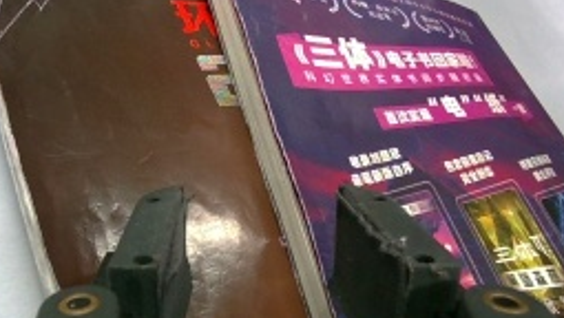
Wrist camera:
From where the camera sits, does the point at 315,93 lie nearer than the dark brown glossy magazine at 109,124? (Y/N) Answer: N
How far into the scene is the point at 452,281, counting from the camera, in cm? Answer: Roughly 7.5 cm.
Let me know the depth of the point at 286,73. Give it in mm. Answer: Around 170 mm.
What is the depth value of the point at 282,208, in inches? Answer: It's about 5.7 in away.
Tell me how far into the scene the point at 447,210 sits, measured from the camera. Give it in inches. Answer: The point at 447,210 sits about 6.9 in away.
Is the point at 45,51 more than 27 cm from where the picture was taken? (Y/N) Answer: N
